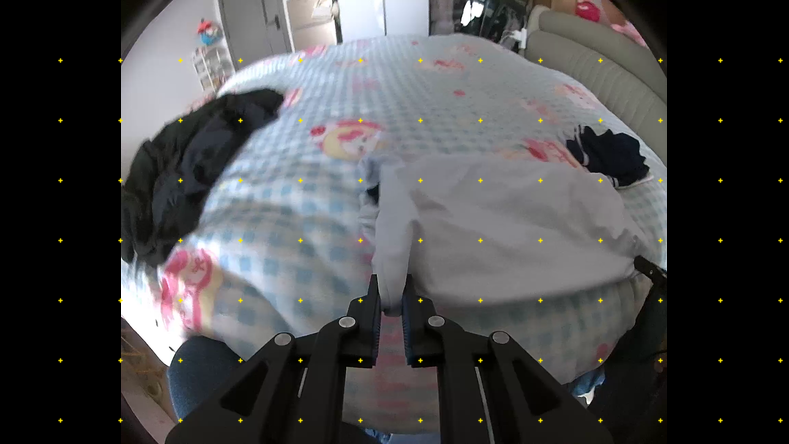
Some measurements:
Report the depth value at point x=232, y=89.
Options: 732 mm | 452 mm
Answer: 732 mm
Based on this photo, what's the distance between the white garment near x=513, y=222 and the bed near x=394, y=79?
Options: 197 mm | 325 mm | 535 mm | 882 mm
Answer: 535 mm
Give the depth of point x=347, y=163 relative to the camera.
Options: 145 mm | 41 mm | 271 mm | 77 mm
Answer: 271 mm
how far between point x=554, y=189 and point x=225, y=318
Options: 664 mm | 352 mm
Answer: 352 mm
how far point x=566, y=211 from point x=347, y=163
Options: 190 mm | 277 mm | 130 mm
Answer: 277 mm
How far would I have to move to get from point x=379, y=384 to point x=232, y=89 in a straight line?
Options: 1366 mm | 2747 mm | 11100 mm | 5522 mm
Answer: 1366 mm
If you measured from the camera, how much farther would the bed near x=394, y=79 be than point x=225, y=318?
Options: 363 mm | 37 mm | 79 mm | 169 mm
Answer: 363 mm
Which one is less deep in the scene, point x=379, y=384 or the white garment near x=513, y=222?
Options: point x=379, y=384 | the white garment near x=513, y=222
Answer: point x=379, y=384
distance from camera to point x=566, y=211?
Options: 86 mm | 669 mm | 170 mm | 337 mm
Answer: 170 mm
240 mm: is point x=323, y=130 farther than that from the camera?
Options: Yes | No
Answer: Yes
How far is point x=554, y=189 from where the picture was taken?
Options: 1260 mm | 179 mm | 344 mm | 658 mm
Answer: 179 mm
